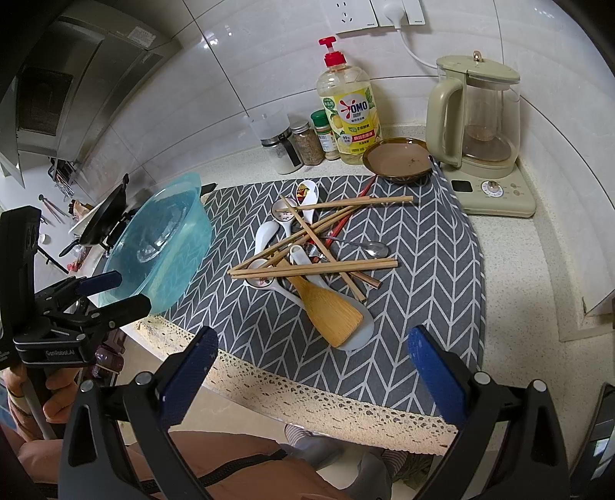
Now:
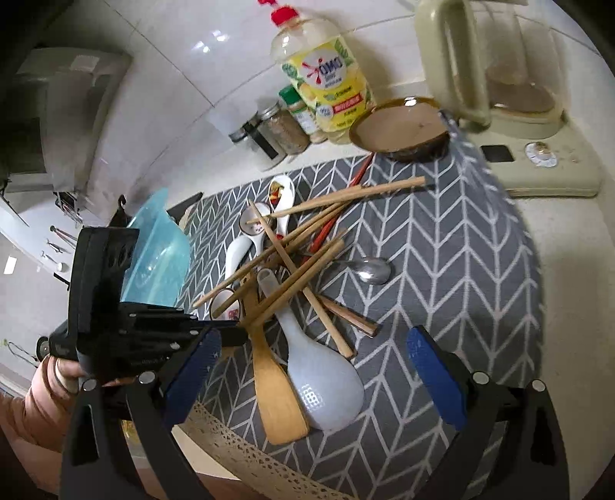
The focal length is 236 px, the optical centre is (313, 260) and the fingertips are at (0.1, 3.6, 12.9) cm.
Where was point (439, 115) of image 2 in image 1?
[428, 158]
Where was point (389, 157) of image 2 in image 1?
[388, 180]
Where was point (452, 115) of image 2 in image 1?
[436, 159]
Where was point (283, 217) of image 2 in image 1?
[308, 210]
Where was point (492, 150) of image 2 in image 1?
[459, 183]
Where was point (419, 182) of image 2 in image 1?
[408, 199]
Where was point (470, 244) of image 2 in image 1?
[438, 239]
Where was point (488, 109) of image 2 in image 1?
[461, 157]
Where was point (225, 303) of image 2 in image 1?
[260, 267]
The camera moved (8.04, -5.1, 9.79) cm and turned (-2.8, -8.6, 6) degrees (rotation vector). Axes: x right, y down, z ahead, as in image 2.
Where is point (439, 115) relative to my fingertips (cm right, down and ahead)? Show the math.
In image 1: (428, 158)
Lens distortion: too large to triangulate
Estimated depth ≈ 16.9 cm
Right of the camera ≈ 12.1 cm
Down from the camera ≈ -13.8 cm
Offset = (right, down, depth) - fingertips = (12.1, -13.8, 16.9) - (0.1, 3.6, 12.9) = (12.0, -17.4, 4.0) cm
Between the fingers? no
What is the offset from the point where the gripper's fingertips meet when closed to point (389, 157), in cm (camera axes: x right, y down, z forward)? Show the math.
In image 1: (388, 180)
Lens distortion: large, but it has little effect on this depth
Without the rotation = (388, 180) rotated by (2.8, 8.6, -6) degrees = (421, 152)
Shift in x = 421 - 389 = 32 px
Pixels from centre = 421 - 313 = 108 px
Depth = (focal length * move right - pixels from centre * move ahead) / shift = (236 * 8.04 - 108 * 9.79) / 32 = (1897.44 - 1057.32) / 32 = 840.12 / 32 = 26.3 cm
Right of the camera ≈ 9.4 cm
Down from the camera ≈ -12.7 cm
Offset = (right, down, depth) - fingertips = (9.4, -12.7, 26.3) - (0.1, 3.6, 12.9) = (9.3, -16.3, 13.4) cm
Between the fingers? no
